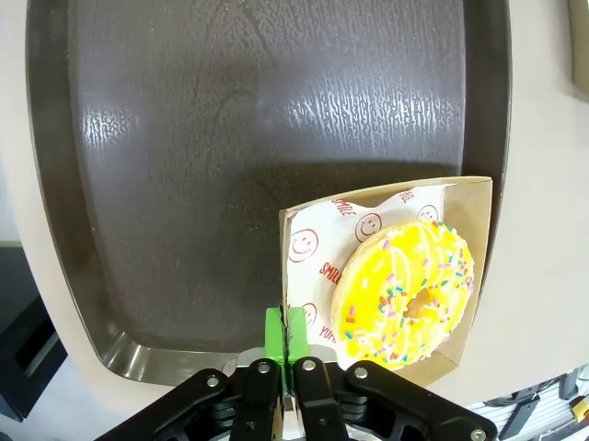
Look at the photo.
dist the yellow donut seen at x=404, y=289 to the surface at x=83, y=371: 31.6 centimetres
real distance the surface at x=179, y=258 to the surface at x=243, y=236: 4.8 centimetres
real distance the surface at x=451, y=344 to the surface at x=468, y=16: 22.3 centimetres
camera depth of the yellow donut seen at x=404, y=289: 16.7 centimetres
